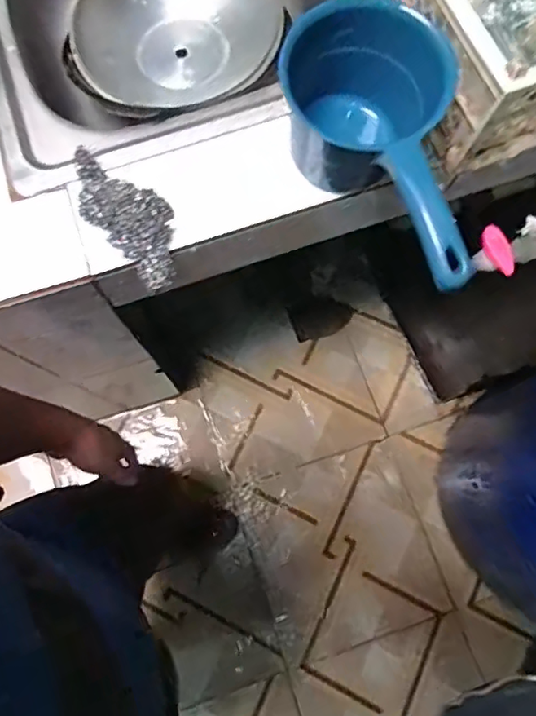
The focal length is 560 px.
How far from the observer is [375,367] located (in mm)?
1485

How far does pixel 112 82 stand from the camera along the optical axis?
70.5cm

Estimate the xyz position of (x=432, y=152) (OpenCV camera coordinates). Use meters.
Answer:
(0.165, -0.209, 0.568)

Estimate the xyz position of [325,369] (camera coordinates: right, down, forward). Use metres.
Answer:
(0.144, 0.025, 1.472)

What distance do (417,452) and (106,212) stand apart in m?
1.102

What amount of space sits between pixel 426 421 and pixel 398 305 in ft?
1.000

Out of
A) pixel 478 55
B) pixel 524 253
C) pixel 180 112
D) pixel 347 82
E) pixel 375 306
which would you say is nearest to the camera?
pixel 478 55

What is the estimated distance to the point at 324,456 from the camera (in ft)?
4.645

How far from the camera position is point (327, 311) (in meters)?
1.486

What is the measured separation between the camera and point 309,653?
52.24 inches

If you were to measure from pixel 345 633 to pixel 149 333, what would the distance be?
82.1cm

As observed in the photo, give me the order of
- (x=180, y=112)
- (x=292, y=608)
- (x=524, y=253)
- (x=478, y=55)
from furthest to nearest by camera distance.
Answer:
1. (x=292, y=608)
2. (x=524, y=253)
3. (x=180, y=112)
4. (x=478, y=55)

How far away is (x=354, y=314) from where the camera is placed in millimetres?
1496

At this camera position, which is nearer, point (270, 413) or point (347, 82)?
point (347, 82)

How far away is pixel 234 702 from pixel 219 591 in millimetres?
220

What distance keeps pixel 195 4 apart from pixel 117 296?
407 mm

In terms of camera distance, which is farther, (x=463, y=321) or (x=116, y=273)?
(x=463, y=321)

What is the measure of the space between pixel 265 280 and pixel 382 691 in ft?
3.180

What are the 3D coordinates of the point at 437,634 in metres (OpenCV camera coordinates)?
(0.375, 0.613, 1.347)

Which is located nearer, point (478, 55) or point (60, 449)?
point (478, 55)

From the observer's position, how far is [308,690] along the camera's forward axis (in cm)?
131.3

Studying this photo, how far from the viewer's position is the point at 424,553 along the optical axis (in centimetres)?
135.6

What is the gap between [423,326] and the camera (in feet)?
4.871
